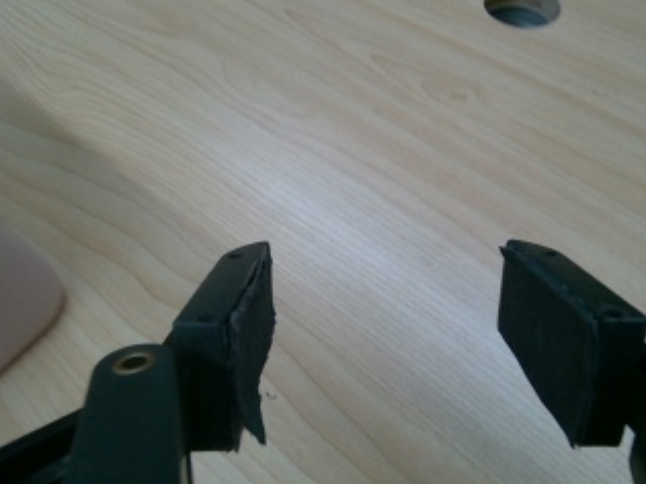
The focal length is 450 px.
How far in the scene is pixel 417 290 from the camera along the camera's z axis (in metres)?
0.195

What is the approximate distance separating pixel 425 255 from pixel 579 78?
150mm

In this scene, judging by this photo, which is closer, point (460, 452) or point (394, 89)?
point (460, 452)

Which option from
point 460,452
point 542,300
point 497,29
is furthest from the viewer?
point 497,29

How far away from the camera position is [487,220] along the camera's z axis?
0.209 meters

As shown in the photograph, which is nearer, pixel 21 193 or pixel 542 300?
pixel 542 300

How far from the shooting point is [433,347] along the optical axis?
0.182 m

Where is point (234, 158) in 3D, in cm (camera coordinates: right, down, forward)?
(-4.7, -4.5, 24.3)

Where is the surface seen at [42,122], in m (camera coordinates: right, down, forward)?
(-0.165, -0.071, 0.271)

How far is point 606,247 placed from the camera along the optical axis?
196 mm

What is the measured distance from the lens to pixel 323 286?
0.201 metres

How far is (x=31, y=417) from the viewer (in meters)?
0.186

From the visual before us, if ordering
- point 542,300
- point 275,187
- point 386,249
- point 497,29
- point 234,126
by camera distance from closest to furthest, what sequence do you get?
point 542,300
point 386,249
point 275,187
point 234,126
point 497,29

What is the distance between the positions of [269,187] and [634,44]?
23.9 centimetres

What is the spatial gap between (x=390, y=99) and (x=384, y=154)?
0.041 m

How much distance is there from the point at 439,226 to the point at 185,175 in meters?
0.135

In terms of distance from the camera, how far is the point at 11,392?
19.2 cm

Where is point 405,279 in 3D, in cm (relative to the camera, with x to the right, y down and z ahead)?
(3.7, 1.7, 19.9)

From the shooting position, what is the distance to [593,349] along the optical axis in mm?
68

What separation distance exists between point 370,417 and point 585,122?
0.633 ft

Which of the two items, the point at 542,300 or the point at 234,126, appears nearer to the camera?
the point at 542,300

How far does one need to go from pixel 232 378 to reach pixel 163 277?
0.151 m

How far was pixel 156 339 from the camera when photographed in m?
0.197
